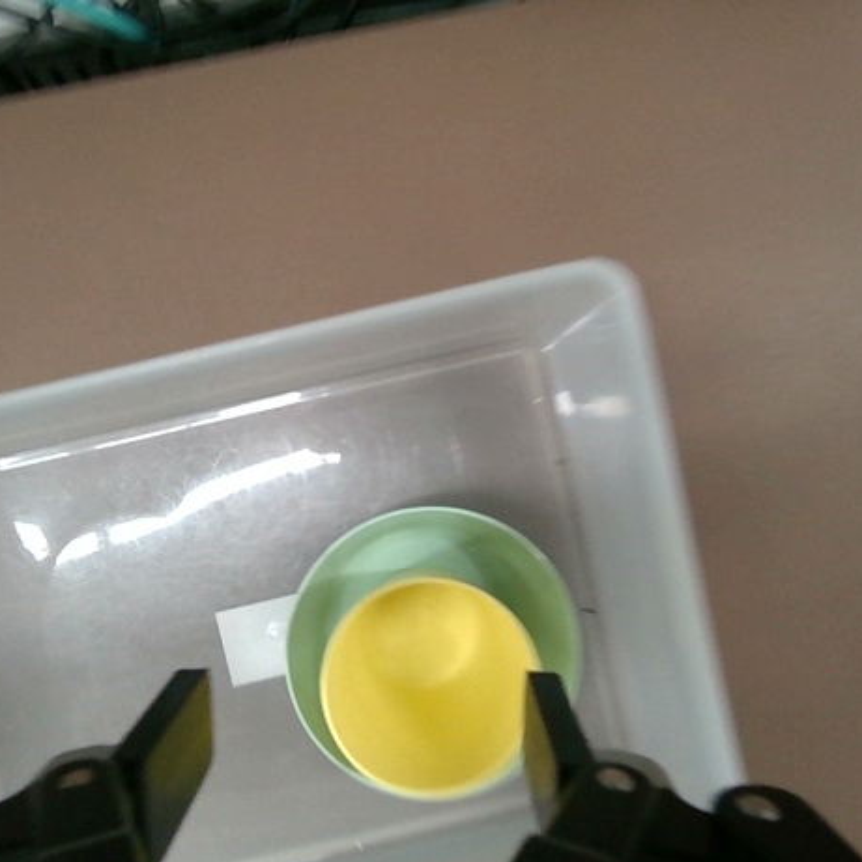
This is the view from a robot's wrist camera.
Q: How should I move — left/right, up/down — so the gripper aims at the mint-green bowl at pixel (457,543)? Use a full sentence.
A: Before approaching the mint-green bowl at pixel (457,543), the arm must first move 2.9 cm to the right and 1.4 cm up.
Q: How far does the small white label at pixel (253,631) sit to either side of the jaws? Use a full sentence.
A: The lateral shift required before the jaws line up with the small white label at pixel (253,631) is 6.3 cm to the left.
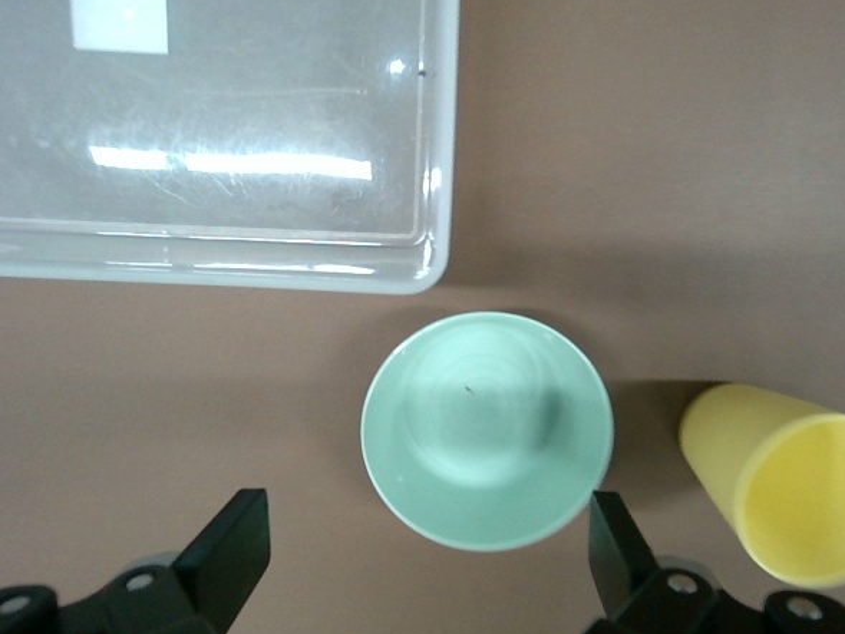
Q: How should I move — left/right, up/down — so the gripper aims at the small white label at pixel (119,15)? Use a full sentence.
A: Before approaching the small white label at pixel (119,15), the arm must first move 15.6 cm to the left and 19.7 cm up.
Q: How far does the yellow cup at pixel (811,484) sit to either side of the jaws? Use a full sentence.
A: The lateral shift required before the jaws line up with the yellow cup at pixel (811,484) is 18.3 cm to the right.
